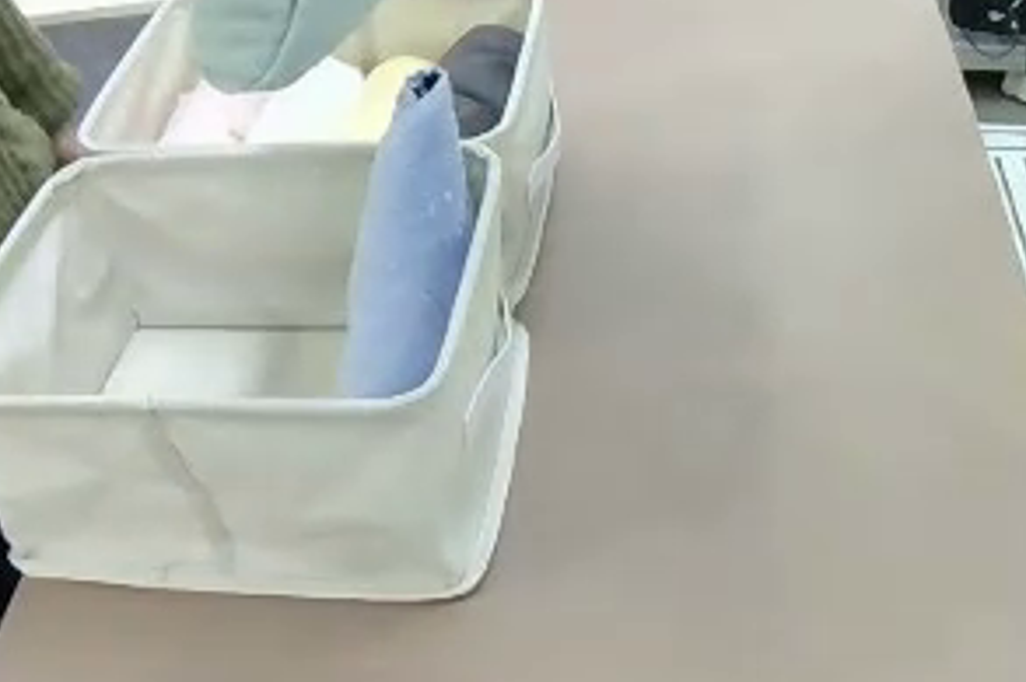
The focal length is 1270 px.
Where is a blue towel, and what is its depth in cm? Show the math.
Position in the image: (414, 229)
Edges: (363, 228), (466, 249)
Size in pixels = sqrt((466 - 363)^2 + (249 - 228)^2) = 105 px
True size: about 5.5 cm
Distance = focal length * true size / size in pixels = 1270 * 5.5 / 105 = 66.5 cm
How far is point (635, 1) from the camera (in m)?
1.12
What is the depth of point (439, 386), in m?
0.57
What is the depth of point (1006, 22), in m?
2.75
